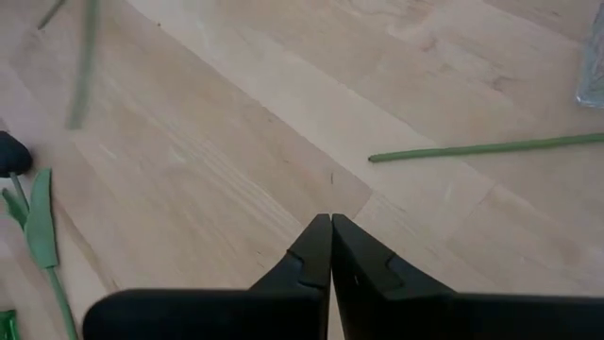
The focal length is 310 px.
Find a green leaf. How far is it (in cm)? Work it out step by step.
Pixel: (39, 225)
Edges: (35, 178), (43, 268)
Size in pixels = sqrt((43 - 35)^2 + (268 - 178)^2) = 90 px
Actual size: about 8.8 cm
Distance from the camera = focal length * actual size / size in pixels = 310 * 8.8 / 90 = 30.3 cm
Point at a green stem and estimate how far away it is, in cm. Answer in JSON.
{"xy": [559, 142], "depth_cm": 17.2}
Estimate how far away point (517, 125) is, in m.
0.182
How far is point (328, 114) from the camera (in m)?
0.220
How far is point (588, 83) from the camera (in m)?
0.174
